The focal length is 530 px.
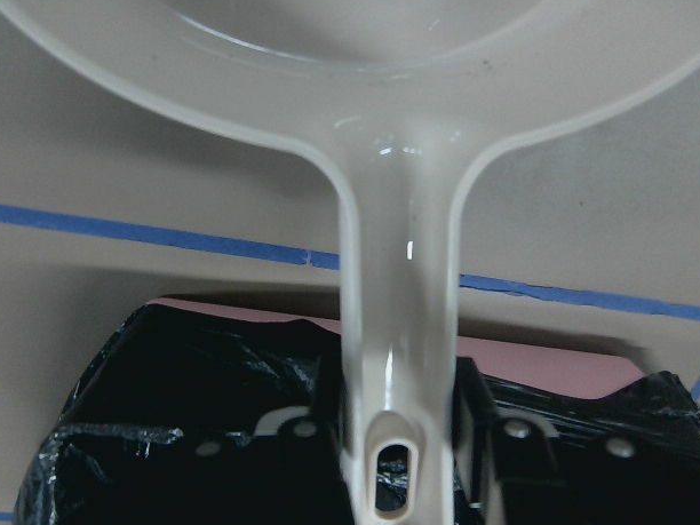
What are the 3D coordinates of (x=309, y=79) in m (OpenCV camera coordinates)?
(-0.012, -0.056, 0.163)

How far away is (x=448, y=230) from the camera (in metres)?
0.14

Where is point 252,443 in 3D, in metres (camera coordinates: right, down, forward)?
(-0.019, 0.035, 0.104)

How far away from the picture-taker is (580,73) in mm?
148

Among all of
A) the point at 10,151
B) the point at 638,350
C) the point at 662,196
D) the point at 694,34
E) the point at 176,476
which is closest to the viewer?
the point at 176,476

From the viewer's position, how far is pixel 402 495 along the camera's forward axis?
6.05 inches

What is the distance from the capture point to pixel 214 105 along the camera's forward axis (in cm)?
13.6

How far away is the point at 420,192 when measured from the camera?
0.479 ft

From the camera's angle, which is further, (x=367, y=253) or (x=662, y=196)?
(x=662, y=196)

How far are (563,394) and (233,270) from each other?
0.18 m

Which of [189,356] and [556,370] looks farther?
[556,370]

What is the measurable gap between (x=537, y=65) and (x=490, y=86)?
1.6cm

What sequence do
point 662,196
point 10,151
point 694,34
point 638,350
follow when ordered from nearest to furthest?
point 694,34, point 10,151, point 662,196, point 638,350

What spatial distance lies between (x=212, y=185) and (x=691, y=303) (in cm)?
27.8

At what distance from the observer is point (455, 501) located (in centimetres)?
15.7

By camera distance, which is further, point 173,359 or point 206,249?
point 206,249

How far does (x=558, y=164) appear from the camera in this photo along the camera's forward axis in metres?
0.26

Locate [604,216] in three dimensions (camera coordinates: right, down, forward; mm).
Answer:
(135, -24, 279)

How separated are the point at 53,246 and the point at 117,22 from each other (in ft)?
0.51

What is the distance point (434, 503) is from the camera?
147mm

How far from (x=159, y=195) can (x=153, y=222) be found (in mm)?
15

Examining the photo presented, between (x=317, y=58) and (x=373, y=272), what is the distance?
0.272 ft

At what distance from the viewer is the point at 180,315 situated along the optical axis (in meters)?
0.26
